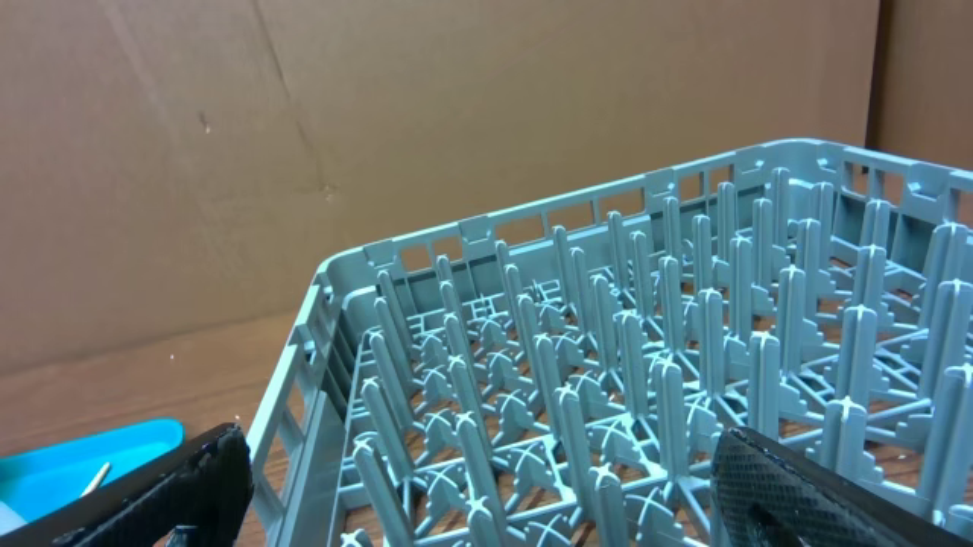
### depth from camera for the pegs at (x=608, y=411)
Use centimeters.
approx. 33.4 centimeters

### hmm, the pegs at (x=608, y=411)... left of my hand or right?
right

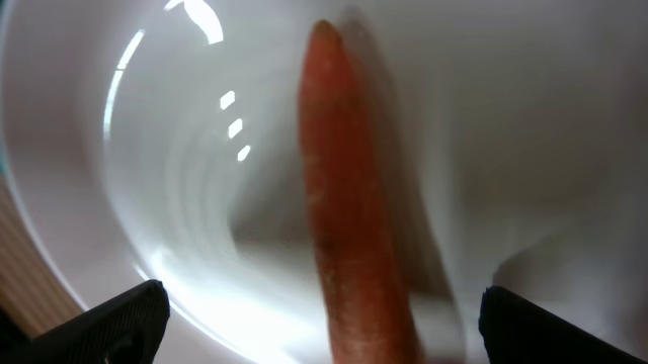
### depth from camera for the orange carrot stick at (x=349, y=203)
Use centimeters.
approx. 8.9 centimeters

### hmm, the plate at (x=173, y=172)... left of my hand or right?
left

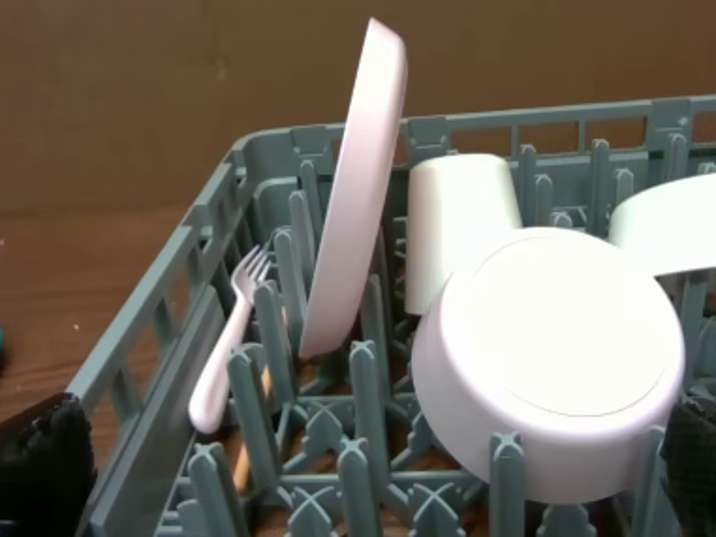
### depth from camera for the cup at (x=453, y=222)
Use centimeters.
approx. 32.1 centimeters

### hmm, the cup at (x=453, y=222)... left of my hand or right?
right

